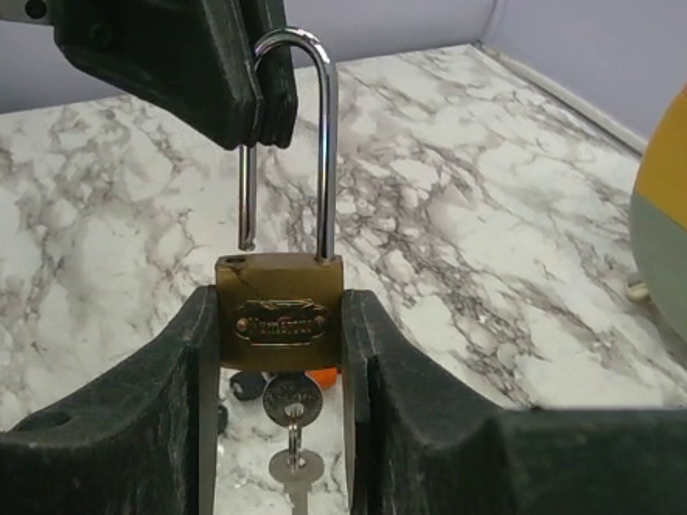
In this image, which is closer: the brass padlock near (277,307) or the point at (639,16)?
the brass padlock near (277,307)
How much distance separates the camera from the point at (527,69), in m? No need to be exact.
0.84 m
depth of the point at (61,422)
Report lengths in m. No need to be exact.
0.07 m
